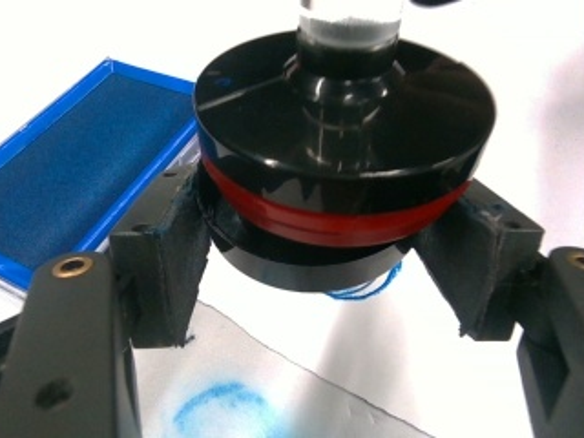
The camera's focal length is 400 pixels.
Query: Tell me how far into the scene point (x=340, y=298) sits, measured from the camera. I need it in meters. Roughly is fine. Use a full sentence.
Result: In camera coordinates, point (x=340, y=298) has a depth of 0.16 meters.
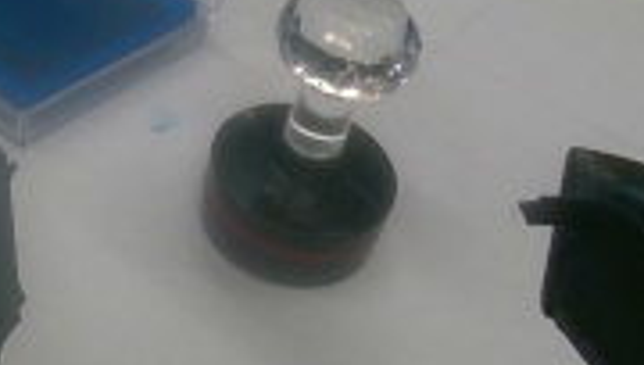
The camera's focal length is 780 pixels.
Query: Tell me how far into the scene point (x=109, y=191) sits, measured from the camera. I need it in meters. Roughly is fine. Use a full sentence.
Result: In camera coordinates, point (x=109, y=191) has a depth of 0.22 meters.
